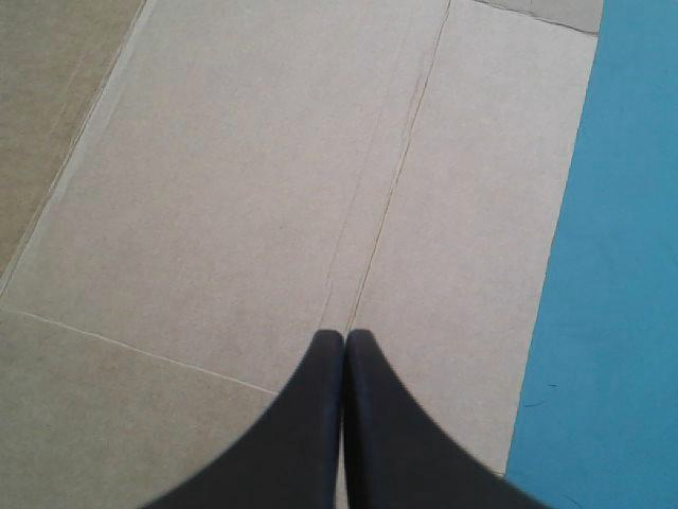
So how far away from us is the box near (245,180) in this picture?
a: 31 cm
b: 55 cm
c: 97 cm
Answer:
a
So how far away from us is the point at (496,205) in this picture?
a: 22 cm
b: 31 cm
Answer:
b
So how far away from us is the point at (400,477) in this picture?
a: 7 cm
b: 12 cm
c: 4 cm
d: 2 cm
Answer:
a
